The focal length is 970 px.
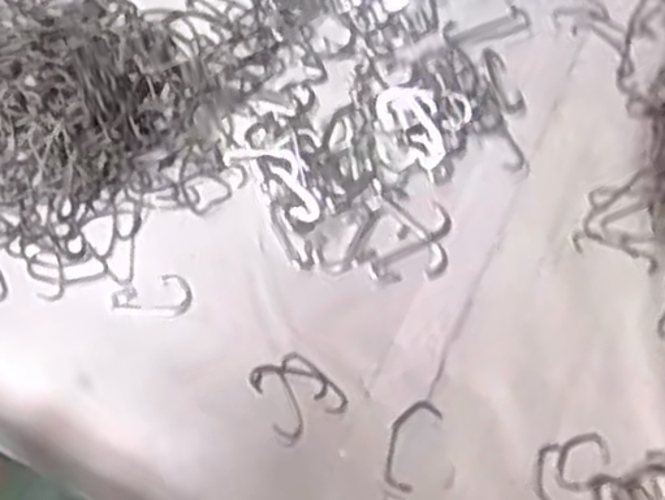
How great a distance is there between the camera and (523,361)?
460mm

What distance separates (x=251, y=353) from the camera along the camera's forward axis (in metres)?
0.438

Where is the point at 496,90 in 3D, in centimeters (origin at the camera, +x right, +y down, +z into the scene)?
(8.0, -7.9, 49.4)

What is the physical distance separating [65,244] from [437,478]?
7.67 inches

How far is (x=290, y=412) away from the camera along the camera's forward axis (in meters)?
0.435

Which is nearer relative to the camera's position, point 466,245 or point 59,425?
point 59,425

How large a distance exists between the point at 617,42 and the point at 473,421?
21.1 cm

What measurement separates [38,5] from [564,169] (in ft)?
0.886

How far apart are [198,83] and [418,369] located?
17.1 centimetres

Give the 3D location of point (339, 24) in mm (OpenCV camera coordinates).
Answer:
(3, -115, 493)

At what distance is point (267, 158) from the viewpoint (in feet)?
1.518

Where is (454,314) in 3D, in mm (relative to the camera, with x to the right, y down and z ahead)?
(55, 29, 462)

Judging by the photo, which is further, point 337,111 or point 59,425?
point 337,111

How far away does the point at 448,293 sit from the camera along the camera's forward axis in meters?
0.465

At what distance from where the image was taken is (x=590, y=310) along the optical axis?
0.472 m

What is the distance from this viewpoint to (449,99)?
1.576ft

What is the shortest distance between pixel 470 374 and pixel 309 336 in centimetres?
7.4

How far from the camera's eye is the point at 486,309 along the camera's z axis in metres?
0.465

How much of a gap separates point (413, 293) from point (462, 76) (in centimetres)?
11.4

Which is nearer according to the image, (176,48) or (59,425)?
(59,425)

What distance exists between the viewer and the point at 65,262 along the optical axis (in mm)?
437
